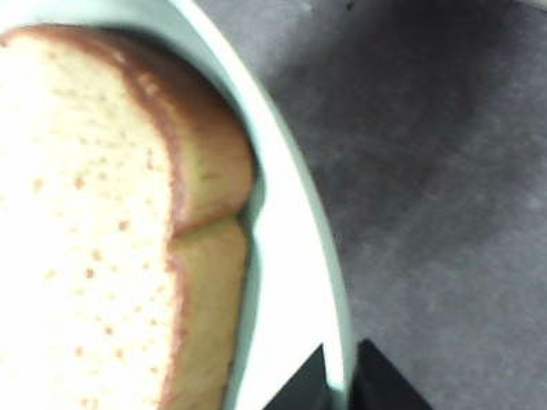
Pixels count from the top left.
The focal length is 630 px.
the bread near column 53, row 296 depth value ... 5.9 in
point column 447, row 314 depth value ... 8.3 in
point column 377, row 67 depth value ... 9.8 in
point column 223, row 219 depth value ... 5.4 in
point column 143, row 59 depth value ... 5.4 in
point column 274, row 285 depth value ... 5.2 in
